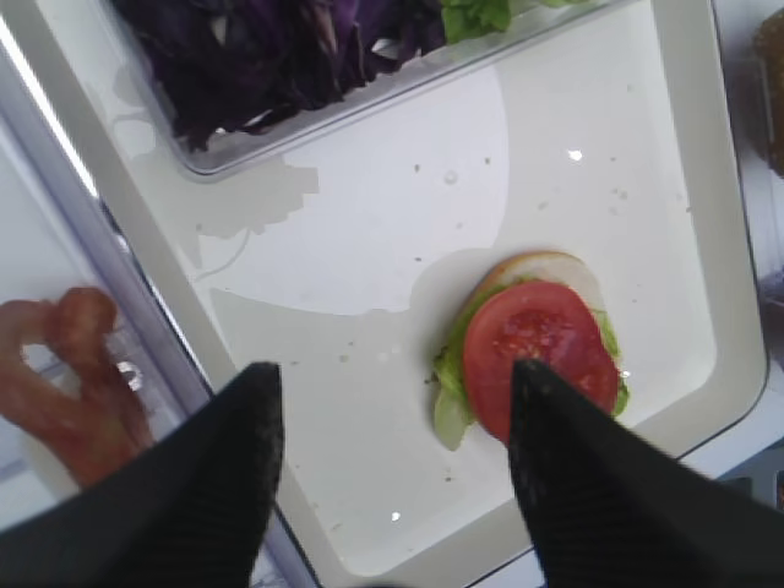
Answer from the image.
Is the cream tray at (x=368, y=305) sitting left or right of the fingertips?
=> Left
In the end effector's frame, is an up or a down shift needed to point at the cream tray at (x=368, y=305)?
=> Down
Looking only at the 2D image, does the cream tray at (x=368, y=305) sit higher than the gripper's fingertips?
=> Yes
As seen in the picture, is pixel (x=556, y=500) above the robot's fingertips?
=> No
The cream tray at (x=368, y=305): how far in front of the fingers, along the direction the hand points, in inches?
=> 5.3 inches
